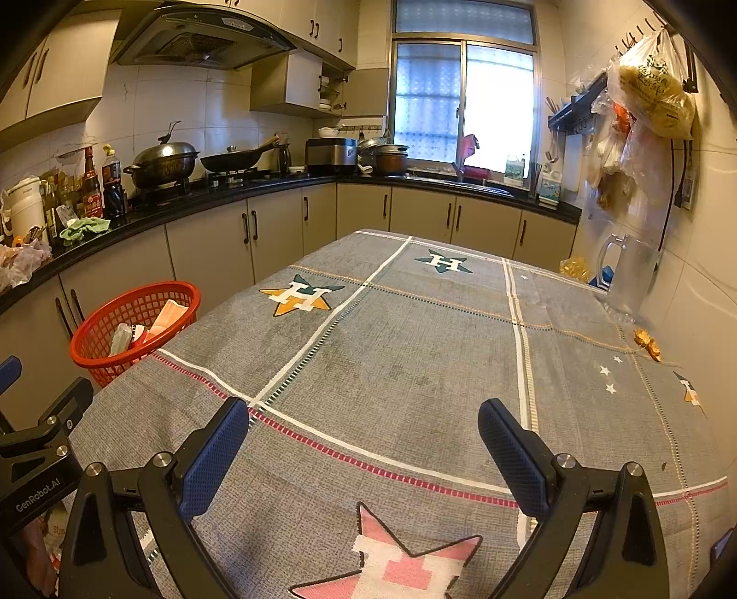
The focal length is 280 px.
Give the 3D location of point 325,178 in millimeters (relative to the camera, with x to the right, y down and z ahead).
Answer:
(-215, -798, 1466)

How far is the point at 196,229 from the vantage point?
0.82 m

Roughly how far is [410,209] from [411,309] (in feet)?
4.35

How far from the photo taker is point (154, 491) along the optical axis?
0.153 feet

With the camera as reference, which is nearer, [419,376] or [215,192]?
[419,376]

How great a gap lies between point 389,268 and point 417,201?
1196 mm

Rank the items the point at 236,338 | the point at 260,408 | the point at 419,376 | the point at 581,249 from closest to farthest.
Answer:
the point at 260,408
the point at 419,376
the point at 236,338
the point at 581,249

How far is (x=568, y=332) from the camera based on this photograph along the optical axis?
310 millimetres

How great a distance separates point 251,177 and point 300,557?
1.53m

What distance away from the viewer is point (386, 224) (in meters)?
1.59

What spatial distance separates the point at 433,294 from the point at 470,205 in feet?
4.02

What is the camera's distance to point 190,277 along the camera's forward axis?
2.787 feet

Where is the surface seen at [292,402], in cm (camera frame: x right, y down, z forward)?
(-5.4, 6.4, 20.3)

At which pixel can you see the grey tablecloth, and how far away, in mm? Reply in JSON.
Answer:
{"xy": [415, 350], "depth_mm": 268}

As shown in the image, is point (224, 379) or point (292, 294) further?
point (292, 294)

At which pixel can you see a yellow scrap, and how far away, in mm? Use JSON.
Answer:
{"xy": [574, 267], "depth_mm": 780}

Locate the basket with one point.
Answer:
(111,364)

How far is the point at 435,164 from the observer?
184.9 centimetres

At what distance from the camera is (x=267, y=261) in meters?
1.23

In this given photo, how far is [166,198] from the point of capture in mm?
849

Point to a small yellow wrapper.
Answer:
[647,343]

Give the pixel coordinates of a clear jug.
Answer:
[629, 277]
